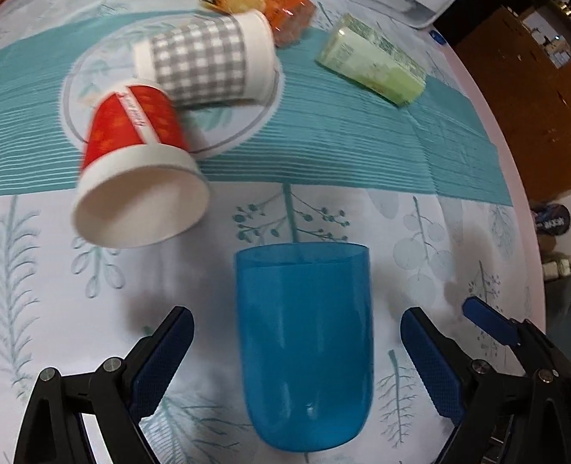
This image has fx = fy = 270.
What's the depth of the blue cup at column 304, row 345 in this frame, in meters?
Maybe 0.100m.
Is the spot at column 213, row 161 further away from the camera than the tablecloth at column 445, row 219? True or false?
False
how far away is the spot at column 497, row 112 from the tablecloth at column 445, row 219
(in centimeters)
Best guess: 182.5cm.
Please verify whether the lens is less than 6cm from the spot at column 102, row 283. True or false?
False
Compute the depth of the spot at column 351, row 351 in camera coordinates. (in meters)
It's 0.104m away.
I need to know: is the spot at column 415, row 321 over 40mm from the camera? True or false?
True
